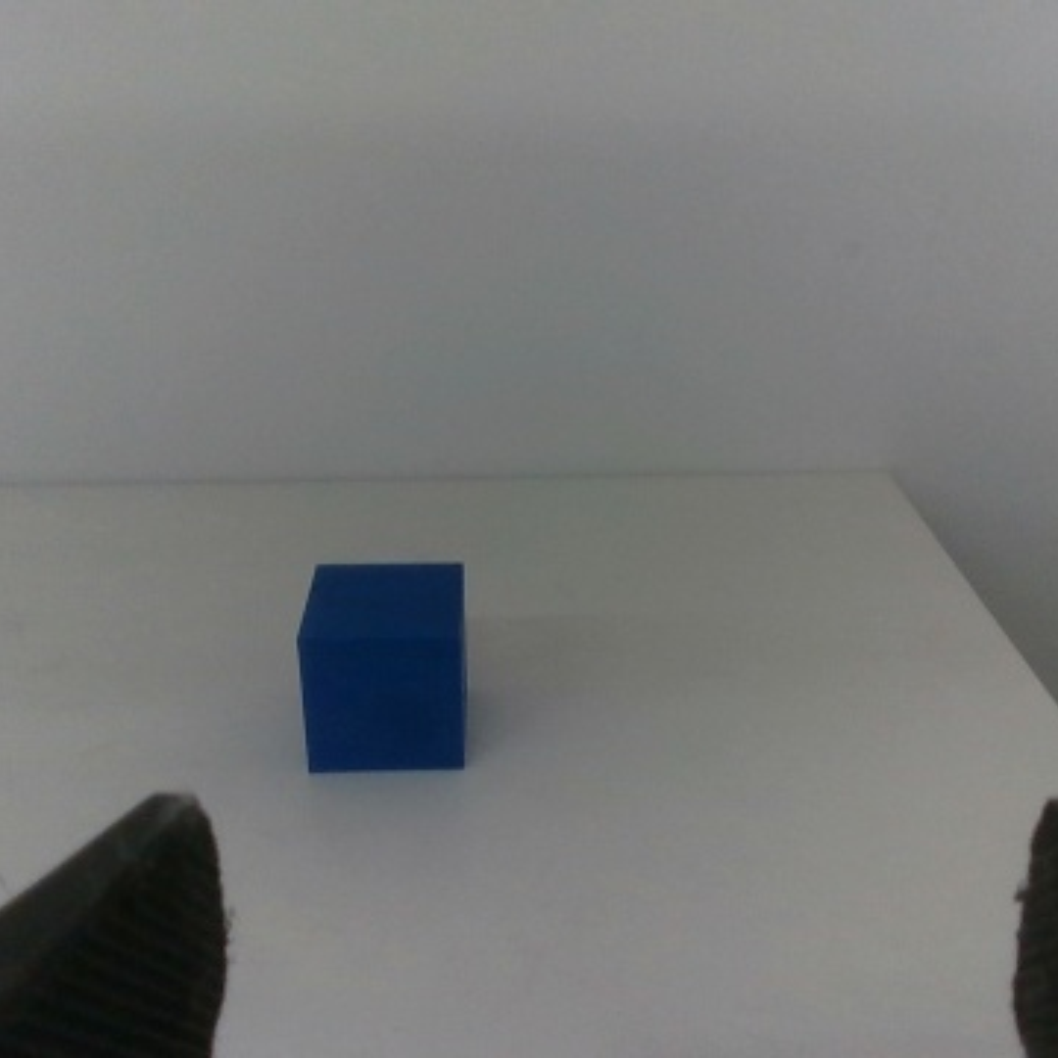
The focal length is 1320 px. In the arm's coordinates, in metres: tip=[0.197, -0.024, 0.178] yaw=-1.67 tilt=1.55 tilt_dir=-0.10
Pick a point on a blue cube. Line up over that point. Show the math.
Blue cube: pixel (386, 612)
Where the gripper would land: below the picture
Gap right in the picture ≈ -0.060 m
Gap up in the picture ≈ 0.280 m
Picture right, in the arm's axes = (cos(yaw), sin(yaw)) = (cos(-1.67), sin(-1.67)) = (-0.099, -0.995)
Picture up, in the arm's axes = (-sin(yaw), cos(yaw)) = (0.995, -0.099)
Move = gap right * picture right + gap up * picture up = -0.060 * (-0.099, -0.995) + 0.280 * (0.995, -0.099) = (0.285, 0.032) m
Target = tip + move = (0.197, -0.024) + (0.285, 0.032) = (0.482, 0.008) m
Length of the move = sqrt(0.285^2 + 0.032^2) = 0.287 m
Lined up already (within 0.02 m)? 0.287 >= 0.02, so no
